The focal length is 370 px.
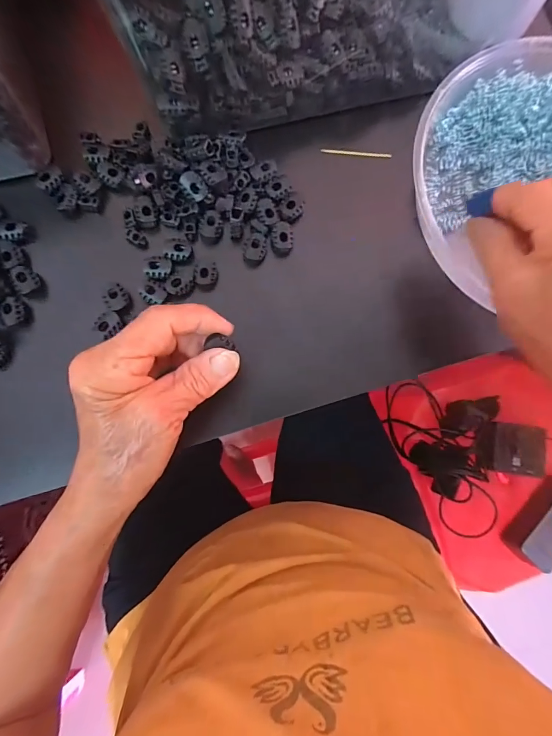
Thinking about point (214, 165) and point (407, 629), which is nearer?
point (407, 629)

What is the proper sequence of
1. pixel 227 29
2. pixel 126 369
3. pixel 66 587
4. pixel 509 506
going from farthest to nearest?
pixel 509 506
pixel 227 29
pixel 66 587
pixel 126 369

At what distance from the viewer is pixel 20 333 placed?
271mm

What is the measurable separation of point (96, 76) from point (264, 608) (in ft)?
1.478

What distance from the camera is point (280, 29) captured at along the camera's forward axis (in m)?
0.258

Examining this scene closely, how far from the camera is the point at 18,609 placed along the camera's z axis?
214 mm

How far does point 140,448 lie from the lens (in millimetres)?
185

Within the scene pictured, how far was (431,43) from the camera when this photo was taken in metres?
0.302

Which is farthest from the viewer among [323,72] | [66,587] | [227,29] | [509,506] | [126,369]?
[509,506]

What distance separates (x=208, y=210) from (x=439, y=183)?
186 millimetres

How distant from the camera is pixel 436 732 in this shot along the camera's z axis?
0.574 feet

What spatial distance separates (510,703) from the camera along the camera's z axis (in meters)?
0.179

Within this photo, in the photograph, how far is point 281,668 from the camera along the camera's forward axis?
22.4 cm

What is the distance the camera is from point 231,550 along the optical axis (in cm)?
33.1

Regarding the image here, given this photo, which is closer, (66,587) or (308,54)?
(66,587)

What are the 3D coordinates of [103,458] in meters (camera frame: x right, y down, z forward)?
(-0.087, 0.045, 0.185)

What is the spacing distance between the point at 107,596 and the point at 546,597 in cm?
57.6

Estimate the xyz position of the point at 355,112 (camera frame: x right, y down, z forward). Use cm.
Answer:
(6.4, -20.6, 29.6)

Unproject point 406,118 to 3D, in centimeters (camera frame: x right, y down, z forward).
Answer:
(10.6, -20.3, 29.9)

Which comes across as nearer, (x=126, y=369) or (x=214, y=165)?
(x=126, y=369)

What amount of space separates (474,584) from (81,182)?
0.695 m

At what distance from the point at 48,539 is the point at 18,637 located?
0.214 ft
